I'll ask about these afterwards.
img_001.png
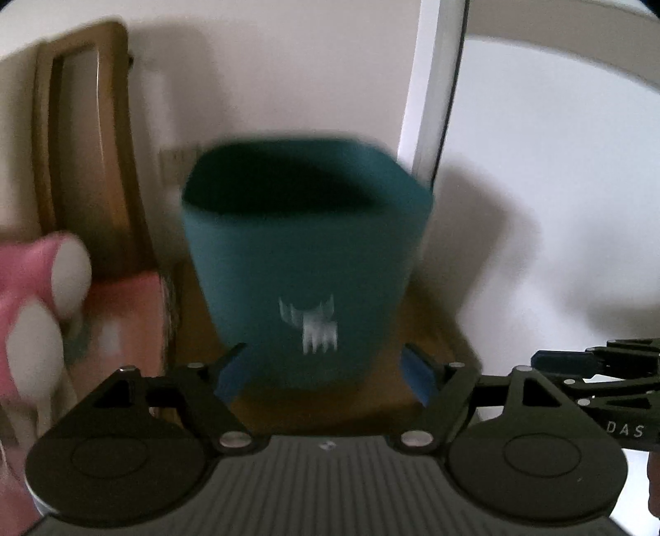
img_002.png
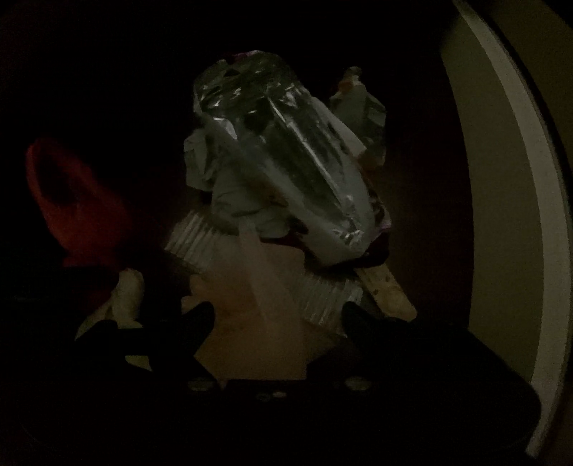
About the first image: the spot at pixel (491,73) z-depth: 378 mm
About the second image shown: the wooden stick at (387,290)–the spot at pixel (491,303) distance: 102 mm
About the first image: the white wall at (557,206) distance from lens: 332 mm
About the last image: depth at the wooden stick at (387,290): 227 mm
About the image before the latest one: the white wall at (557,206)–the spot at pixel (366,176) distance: 277 mm
